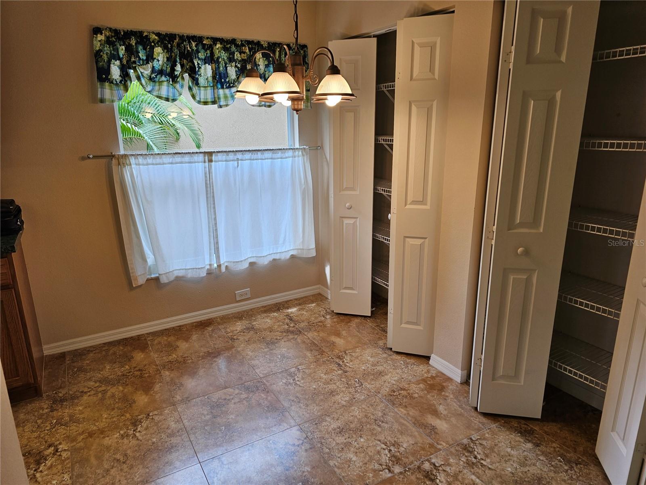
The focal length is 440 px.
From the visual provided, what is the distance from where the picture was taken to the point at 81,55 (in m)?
2.90

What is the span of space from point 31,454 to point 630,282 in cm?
295

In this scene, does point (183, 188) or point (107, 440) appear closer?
point (107, 440)

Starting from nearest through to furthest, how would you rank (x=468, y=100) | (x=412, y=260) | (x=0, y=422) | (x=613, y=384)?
(x=0, y=422) < (x=613, y=384) < (x=468, y=100) < (x=412, y=260)

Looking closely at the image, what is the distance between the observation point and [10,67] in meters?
2.73

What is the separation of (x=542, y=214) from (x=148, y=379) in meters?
2.55

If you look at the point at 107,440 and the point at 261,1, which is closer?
the point at 107,440

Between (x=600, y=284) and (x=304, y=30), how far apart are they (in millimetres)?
2919

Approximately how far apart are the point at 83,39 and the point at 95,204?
110 cm

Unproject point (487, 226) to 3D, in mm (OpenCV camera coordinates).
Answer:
(849, -85, 2254)

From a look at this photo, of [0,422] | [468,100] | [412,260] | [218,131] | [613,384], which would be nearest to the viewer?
[0,422]

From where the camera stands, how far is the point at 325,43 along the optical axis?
364 cm

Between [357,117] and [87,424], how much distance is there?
2639 mm

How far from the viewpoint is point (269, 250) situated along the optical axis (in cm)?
387

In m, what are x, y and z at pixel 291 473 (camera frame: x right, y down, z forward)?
(-0.15, 1.10, 2.07)

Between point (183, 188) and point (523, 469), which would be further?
point (183, 188)

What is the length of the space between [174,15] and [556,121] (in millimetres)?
2634

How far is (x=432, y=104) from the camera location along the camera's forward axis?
2.69 meters

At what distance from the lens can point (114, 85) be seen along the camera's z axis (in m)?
2.97

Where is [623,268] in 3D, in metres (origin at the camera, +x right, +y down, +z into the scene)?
(1.57, 0.13, 2.28)

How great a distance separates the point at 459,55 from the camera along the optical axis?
243cm

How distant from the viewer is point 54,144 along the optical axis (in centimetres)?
294

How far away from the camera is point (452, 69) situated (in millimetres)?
2477
